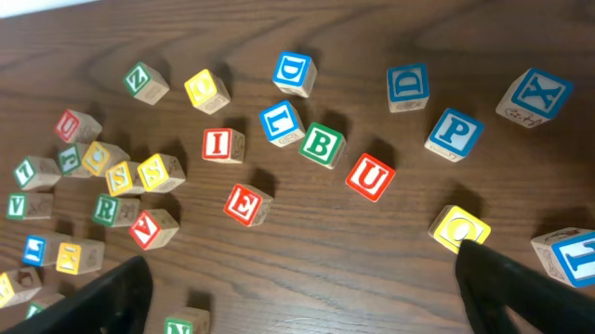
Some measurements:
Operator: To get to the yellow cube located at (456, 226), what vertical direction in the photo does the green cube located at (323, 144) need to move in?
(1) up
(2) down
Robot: 2
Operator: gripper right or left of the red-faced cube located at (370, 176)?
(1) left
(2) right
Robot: 1
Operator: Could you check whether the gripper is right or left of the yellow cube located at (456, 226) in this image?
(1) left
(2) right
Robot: 1
